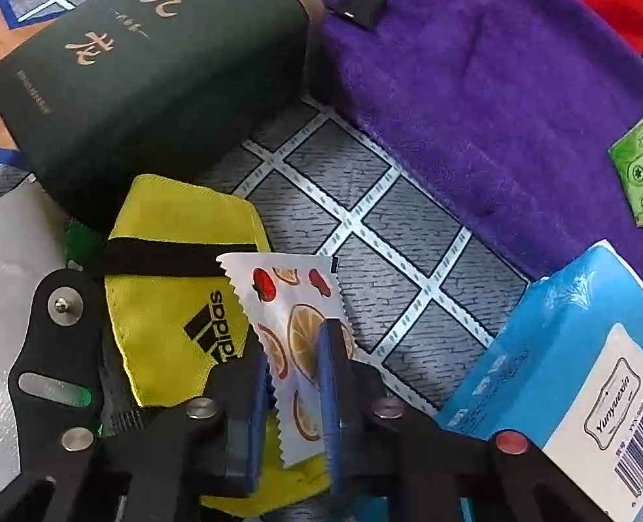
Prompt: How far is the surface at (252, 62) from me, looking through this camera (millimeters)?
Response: Depth: 126 millimeters.

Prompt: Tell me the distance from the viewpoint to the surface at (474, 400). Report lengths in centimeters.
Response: Estimated at 12.5 centimeters.

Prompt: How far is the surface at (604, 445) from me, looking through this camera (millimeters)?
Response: Approximately 93 millimeters.

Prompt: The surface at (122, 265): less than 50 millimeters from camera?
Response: no

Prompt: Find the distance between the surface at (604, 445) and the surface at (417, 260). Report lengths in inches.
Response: Roughly 4.2 inches in a straight line.

